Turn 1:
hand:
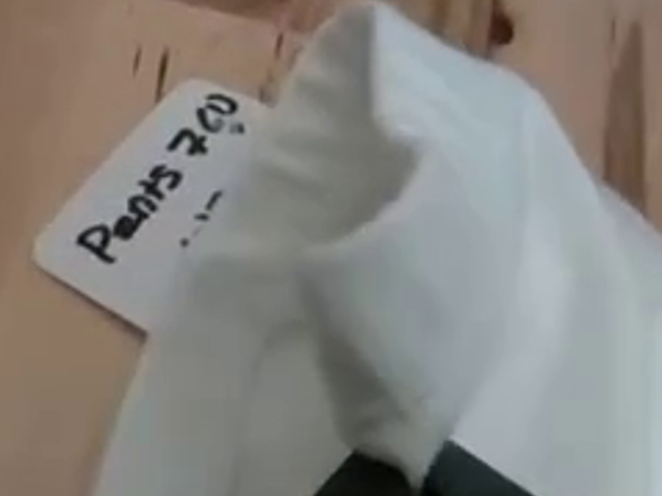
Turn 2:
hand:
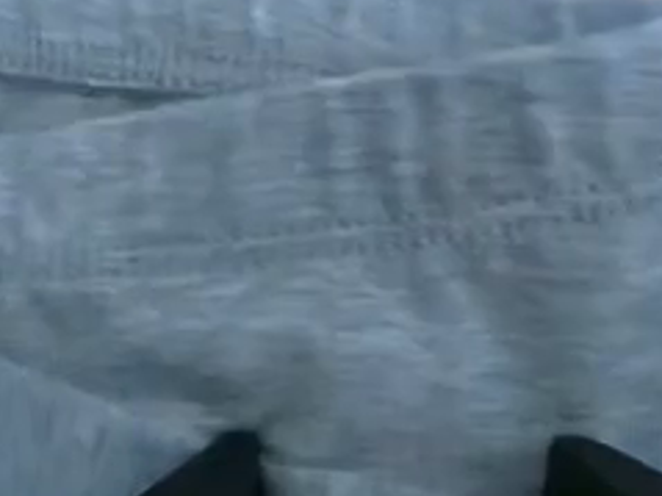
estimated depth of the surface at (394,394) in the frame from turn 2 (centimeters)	10.5
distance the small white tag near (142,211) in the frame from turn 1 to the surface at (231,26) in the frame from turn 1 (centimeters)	4.8
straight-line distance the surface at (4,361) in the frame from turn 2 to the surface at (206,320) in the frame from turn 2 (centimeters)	2.6
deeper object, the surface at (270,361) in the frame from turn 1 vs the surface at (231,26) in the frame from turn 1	surface at (231,26) in the frame from turn 1
